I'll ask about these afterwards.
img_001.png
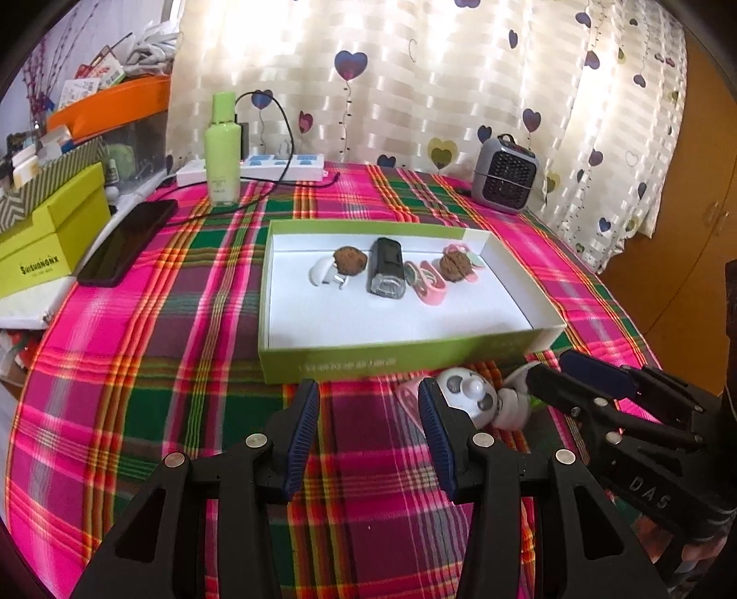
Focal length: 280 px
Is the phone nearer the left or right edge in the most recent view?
left
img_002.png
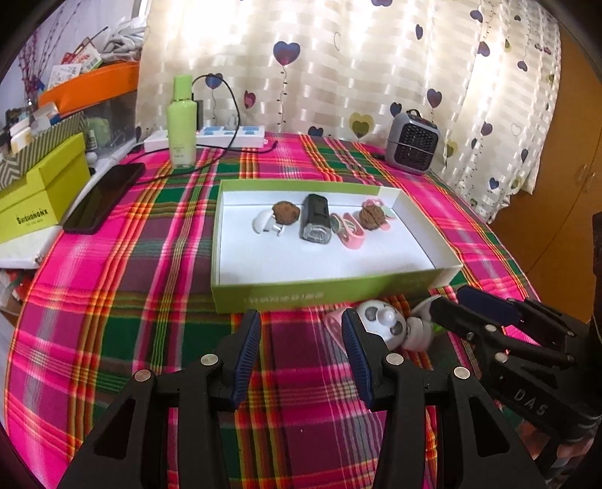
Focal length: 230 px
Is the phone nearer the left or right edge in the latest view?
left
